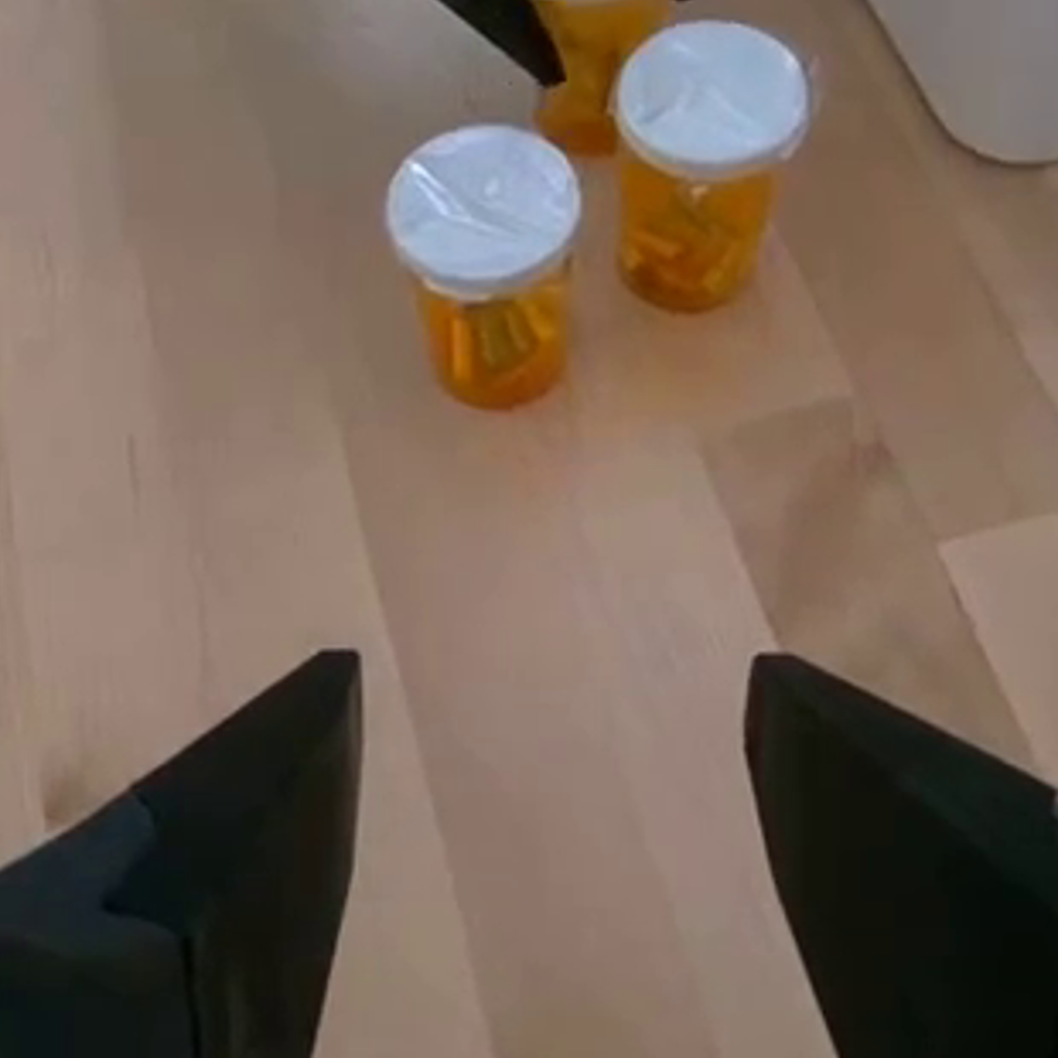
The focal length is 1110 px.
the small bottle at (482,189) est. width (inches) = 1.4
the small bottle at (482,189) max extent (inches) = 2.8
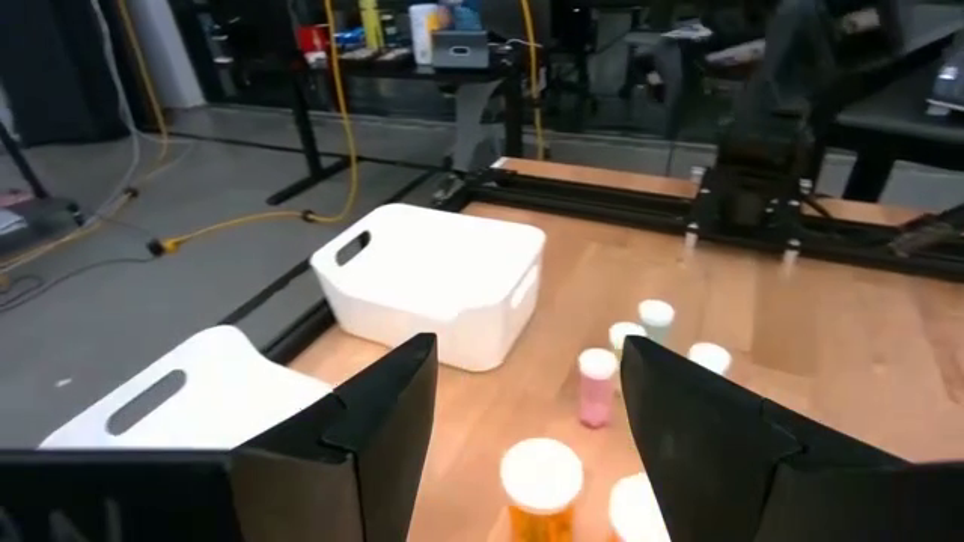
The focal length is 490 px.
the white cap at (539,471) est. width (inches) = 1.8
